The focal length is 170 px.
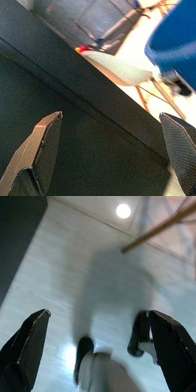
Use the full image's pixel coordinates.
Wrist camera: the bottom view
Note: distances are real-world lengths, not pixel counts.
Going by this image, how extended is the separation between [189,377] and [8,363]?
0.07 m

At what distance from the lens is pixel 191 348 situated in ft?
0.25

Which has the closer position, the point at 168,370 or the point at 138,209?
the point at 168,370

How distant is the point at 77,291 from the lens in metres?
0.62

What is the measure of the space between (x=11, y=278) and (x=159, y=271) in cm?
56.0

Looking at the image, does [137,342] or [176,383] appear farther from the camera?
[137,342]

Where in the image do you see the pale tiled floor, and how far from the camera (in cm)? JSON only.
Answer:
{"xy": [59, 278], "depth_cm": 61.4}

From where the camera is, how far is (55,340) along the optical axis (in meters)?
0.60

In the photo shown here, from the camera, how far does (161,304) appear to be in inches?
26.36

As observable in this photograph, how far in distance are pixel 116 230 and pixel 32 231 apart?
32.4cm

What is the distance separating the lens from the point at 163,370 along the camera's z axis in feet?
0.30

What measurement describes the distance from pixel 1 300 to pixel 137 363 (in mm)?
539

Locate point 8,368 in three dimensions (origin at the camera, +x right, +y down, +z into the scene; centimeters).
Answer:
(-3.5, 2.9, 6.4)

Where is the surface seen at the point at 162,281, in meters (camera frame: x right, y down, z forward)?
(0.254, -0.050, 0.673)

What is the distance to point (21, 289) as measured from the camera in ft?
1.94

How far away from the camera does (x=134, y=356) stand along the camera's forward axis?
2.061 feet

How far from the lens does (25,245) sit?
0.59m

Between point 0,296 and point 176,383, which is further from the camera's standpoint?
point 0,296
